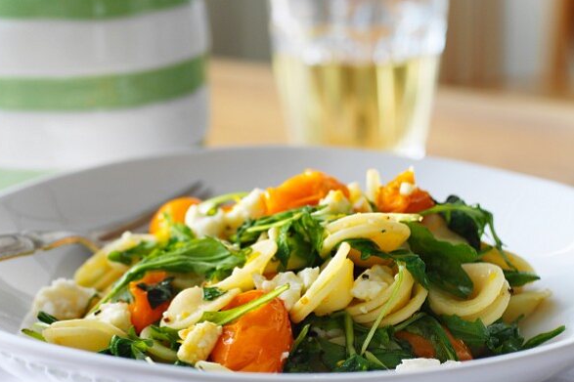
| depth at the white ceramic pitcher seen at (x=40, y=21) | 90 centimetres. |
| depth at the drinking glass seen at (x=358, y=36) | 103 centimetres. |
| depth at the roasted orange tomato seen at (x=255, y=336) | 66 centimetres. |
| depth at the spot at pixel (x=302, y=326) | 69 centimetres. |
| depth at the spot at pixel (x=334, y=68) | 101 centimetres. |
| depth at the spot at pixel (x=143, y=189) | 85 centimetres. |
